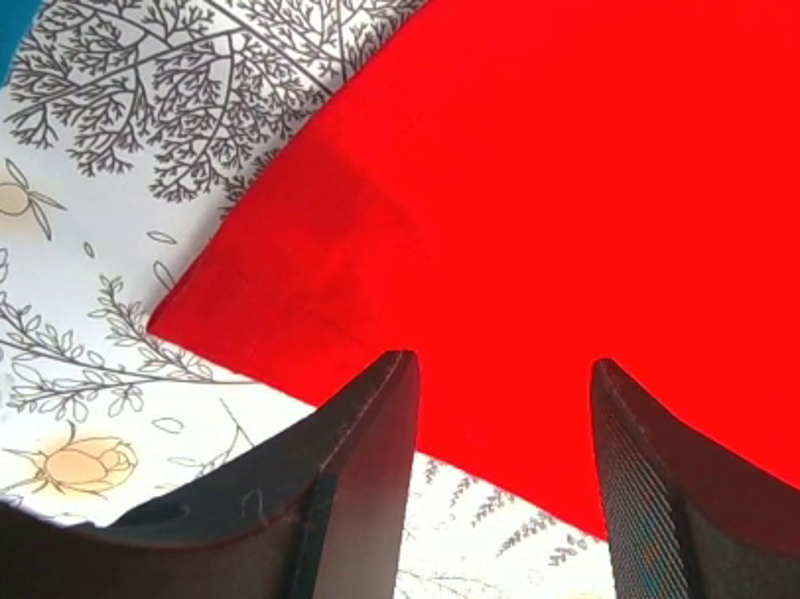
- For someone facing the lens head-on, which arm, right or left, would have to reach across their body to touch the red cloth seen at column 771, row 125?
= right
- Which image direction, left or right, takes a centred tool away from the red cloth seen at column 771, row 125?
= left
